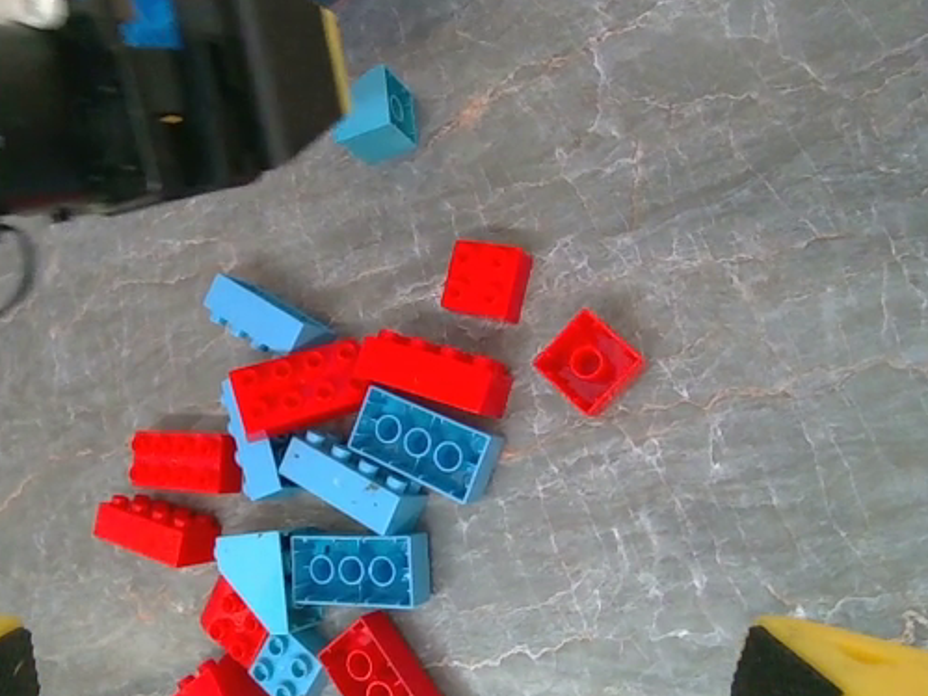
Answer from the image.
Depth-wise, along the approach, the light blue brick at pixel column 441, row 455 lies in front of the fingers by 20.6 cm.
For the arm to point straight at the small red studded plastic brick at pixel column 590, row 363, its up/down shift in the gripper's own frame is 5.3 cm down.
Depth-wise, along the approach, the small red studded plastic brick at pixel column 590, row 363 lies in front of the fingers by 20.1 cm.
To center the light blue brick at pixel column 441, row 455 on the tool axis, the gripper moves 2.6 cm to the right and 10.0 cm down.
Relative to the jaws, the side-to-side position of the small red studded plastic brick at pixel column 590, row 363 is 8.5 cm to the right.
